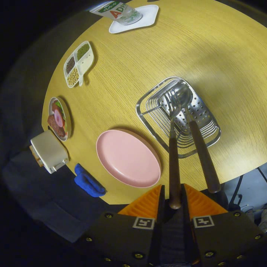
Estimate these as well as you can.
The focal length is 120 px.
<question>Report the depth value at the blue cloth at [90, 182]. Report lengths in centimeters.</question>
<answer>Approximately 48.2 cm.</answer>
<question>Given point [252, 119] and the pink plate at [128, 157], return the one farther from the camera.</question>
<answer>The pink plate at [128, 157] is further away.</answer>
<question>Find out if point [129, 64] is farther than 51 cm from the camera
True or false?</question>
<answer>False</answer>
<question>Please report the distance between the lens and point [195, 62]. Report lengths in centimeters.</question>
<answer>Maybe 16.2 cm.</answer>
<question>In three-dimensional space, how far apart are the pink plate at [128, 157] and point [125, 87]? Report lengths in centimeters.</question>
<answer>I get 20.4 cm.</answer>
